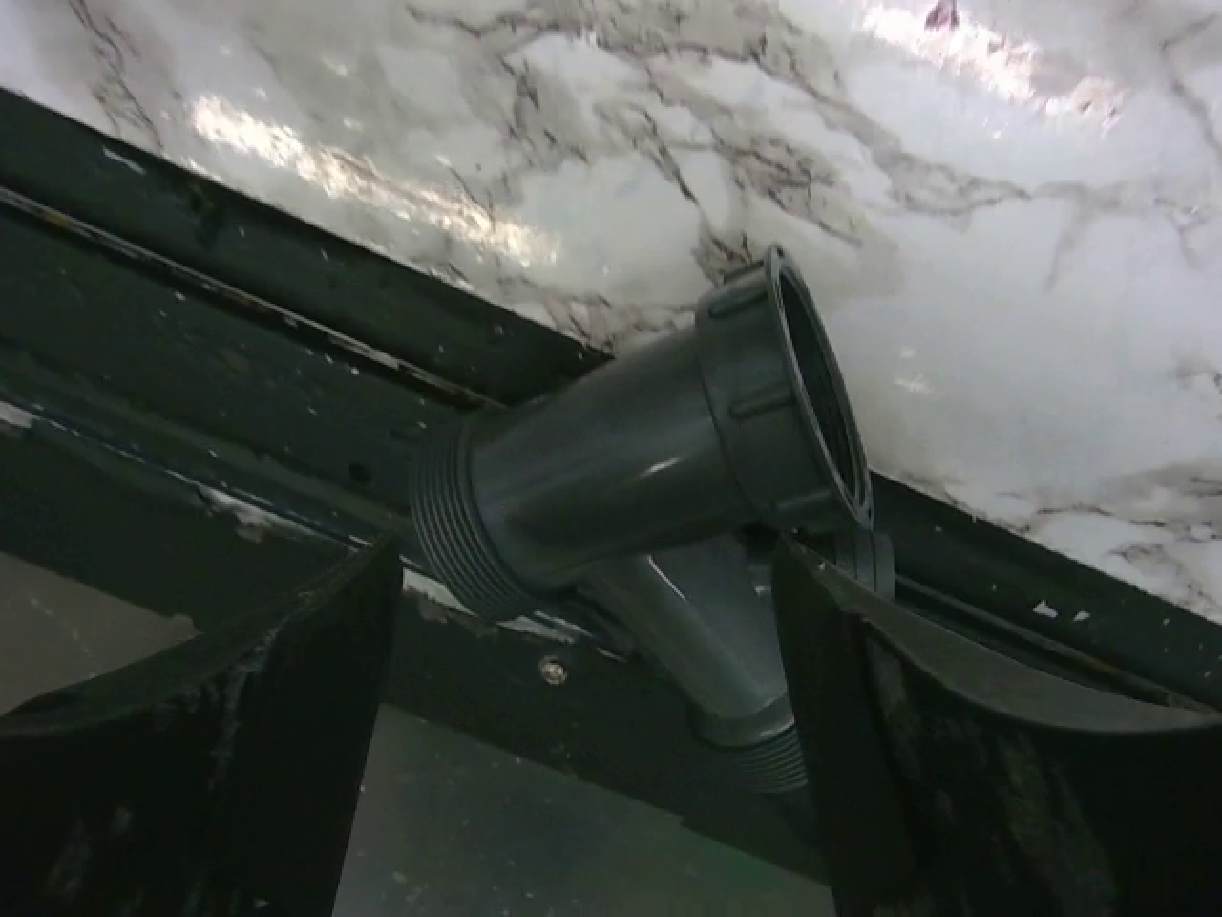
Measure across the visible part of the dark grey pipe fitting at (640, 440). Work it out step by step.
Physical span ≈ 11.4 cm
Endpoints: (414, 509), (841, 380)
Apparent span = √((841 − 414)² + (509 − 380)²) = 446 px
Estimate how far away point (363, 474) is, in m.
0.243
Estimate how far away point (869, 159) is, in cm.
18.6
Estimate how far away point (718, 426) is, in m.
0.158
